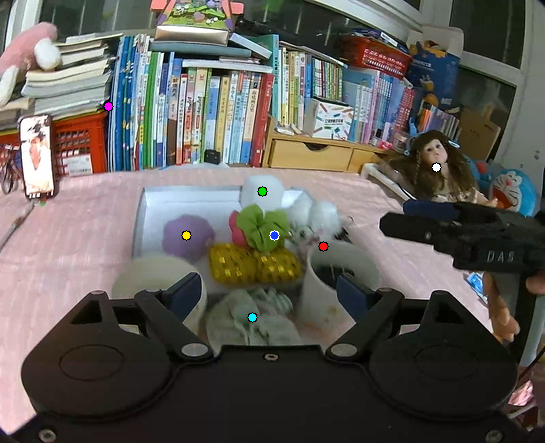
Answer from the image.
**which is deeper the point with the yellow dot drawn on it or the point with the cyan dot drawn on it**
The point with the yellow dot drawn on it is the farther one.

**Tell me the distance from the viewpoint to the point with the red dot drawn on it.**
The camera is 250 millimetres from the point with the red dot drawn on it.

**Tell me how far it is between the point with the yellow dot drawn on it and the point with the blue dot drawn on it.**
About 112 millimetres, straight-line.

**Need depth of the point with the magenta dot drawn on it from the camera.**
It's about 403 millimetres away.

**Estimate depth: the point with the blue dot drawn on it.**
Approximately 314 millimetres.

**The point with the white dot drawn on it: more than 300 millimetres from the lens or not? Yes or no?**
Yes.

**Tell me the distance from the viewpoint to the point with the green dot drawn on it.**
About 400 millimetres.

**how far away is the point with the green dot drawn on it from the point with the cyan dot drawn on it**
roughly 232 millimetres

